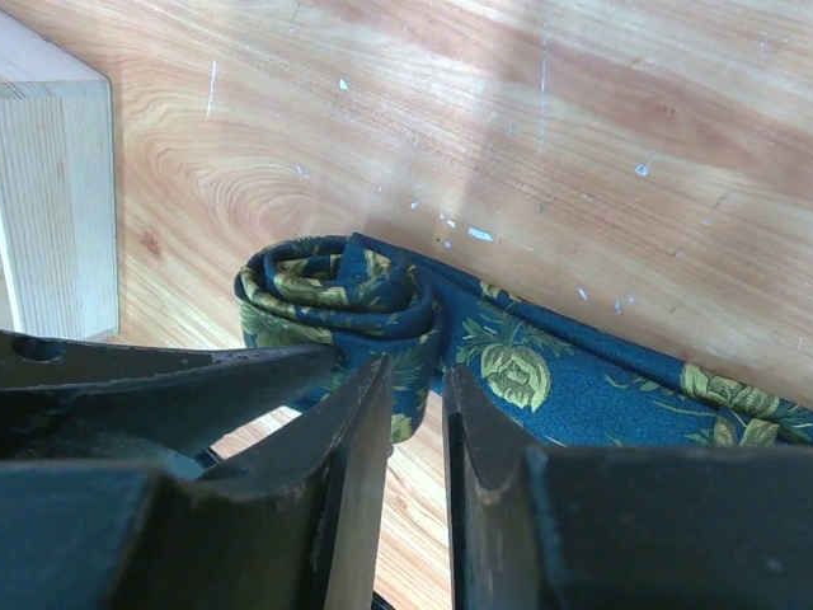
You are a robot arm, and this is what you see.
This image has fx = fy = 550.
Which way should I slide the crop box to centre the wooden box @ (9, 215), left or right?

left

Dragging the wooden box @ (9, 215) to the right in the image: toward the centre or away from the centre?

toward the centre

